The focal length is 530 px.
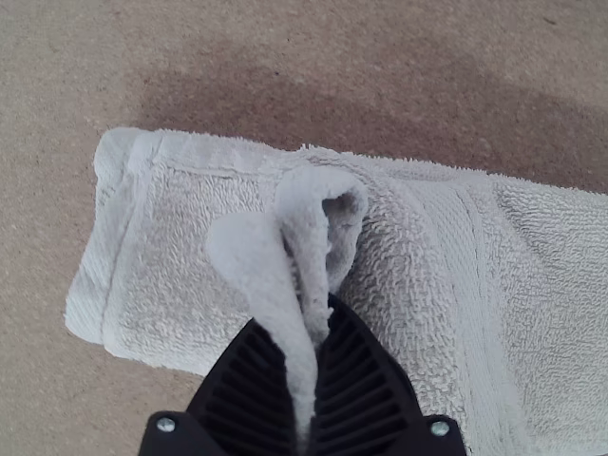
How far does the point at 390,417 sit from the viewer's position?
3.97 inches

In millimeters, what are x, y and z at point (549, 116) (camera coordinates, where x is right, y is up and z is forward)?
(101, 52, 195)

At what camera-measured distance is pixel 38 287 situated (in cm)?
20.6

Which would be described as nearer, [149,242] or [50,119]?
[149,242]

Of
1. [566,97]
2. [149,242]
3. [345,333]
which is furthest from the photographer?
[566,97]

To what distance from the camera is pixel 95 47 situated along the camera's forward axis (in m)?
0.20

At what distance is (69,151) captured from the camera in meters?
0.20

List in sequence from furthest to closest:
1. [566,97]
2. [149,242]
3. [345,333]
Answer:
1. [566,97]
2. [149,242]
3. [345,333]

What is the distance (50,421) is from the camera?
0.690 feet

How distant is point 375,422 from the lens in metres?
0.10

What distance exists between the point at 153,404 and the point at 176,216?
0.09m

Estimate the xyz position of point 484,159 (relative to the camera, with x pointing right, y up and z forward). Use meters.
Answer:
(0.069, 0.032, 0.198)

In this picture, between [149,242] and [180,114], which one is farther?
[180,114]

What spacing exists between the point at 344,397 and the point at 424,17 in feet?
0.52

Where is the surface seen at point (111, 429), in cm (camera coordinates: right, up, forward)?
(-9.1, -8.7, 20.9)

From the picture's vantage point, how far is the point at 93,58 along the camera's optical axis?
200 mm

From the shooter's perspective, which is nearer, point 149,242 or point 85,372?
point 149,242

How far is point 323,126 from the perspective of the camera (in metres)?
0.20

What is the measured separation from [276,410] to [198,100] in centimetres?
13.5

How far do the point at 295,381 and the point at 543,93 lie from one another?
159 millimetres

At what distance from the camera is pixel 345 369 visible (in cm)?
11.9

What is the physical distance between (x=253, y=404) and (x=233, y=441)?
0.01m

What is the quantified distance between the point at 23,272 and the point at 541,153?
0.23 metres
